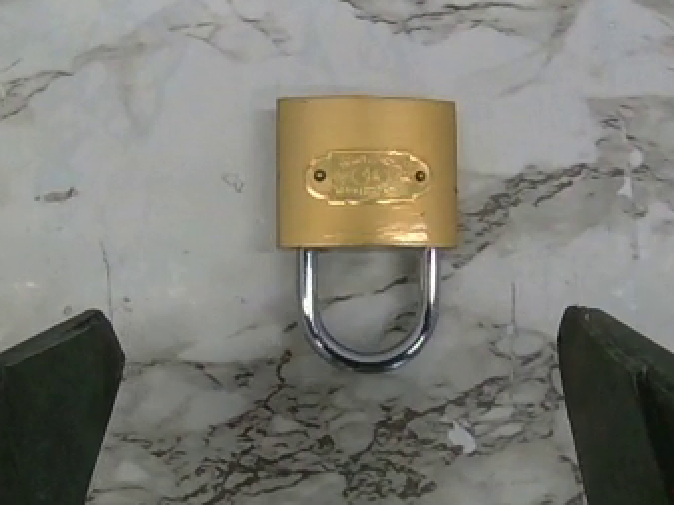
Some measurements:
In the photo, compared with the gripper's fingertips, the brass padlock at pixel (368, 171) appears higher.
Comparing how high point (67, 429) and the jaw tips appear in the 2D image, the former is lower.
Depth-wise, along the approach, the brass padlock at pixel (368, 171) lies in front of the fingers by 2.3 inches.
